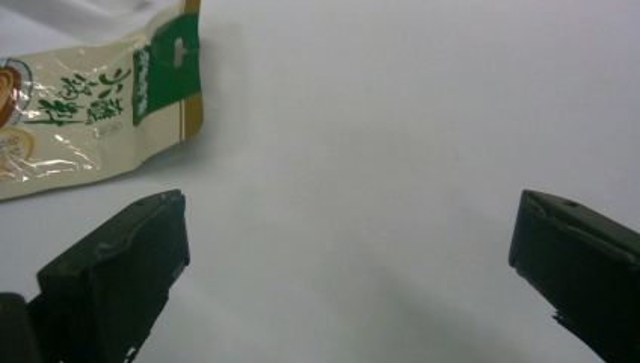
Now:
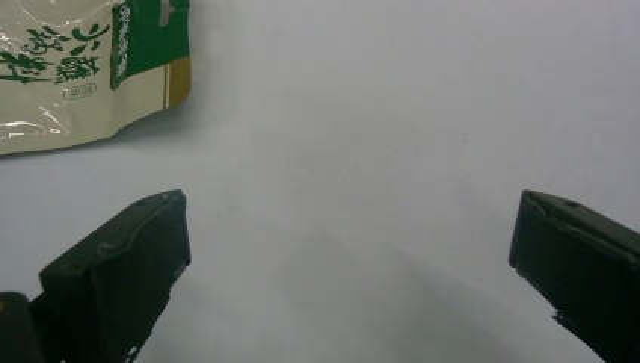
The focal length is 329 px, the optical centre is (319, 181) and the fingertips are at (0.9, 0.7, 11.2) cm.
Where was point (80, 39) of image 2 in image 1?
[106, 83]
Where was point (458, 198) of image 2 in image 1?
[453, 210]
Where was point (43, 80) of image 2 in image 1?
[75, 122]
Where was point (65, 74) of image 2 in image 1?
[94, 116]
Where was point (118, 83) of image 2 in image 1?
[140, 121]
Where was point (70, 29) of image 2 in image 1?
[97, 75]
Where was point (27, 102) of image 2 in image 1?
[63, 142]
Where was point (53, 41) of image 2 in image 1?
[83, 87]
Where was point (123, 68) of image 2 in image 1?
[143, 107]
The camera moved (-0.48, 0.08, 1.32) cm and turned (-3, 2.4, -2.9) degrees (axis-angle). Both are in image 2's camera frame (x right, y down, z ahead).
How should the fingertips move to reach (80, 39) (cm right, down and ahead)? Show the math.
In image 1: (106, 83)
Lens distortion: small
With the camera's turn undone = (106, 83) rotated by (3, -2.4, 2.9) degrees = (88, 49)
Parallax in y = 49 - 39 = 10 px
Pixels from centre = 49 - 181 = -132 px
Depth = (focal length · move down - pixels from centre · move ahead) / parallax = (329 · 0.08 - (-132) · 1.32) / 10 = (26.32 - (-174.24)) / 10 = 200.56 / 10 = 20.1 cm
Right of the camera ≈ -14.8 cm
Down from the camera ≈ -8.7 cm
From the fingertips = (right, down, depth) - fingertips = (-14.8, -8.7, 20.1) - (0.9, 0.7, 11.2) = (-15.7, -9.4, 8.9) cm
Is that point where the fingertips would close? no
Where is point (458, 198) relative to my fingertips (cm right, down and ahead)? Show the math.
In image 1: (453, 210)
Lens distortion: small
With the camera's turn undone = (453, 210) rotated by (3, -2.4, 2.9) degrees = (436, 199)
Parallax in x = 436 - 458 = -22 px
Pixels from centre = 436 - 319 = 117 px
Depth = (focal length · move right - pixels from centre · move ahead) / parallax = (329 · (-0.48) - 117 · 1.32) / (-22) = (-157.92 - 154.44) / (-22) = -312.36 / (-22) = 14.2 cm
Right of the camera = (x - centre x) · depth / focal length = (458 - 319) · 14.2 / 329 = 6.0 cm
Down from the camera = (y - centre y) · depth / focal length = (198 - 181) · 14.2 / 329 = 0.7 cm
From the fingertips = (right, down, depth) - fingertips = (6.0, 0.7, 14.2) - (0.9, 0.7, 11.2) = (5.1, 0.0, 3.0) cm
Is that point where the fingertips would close? no
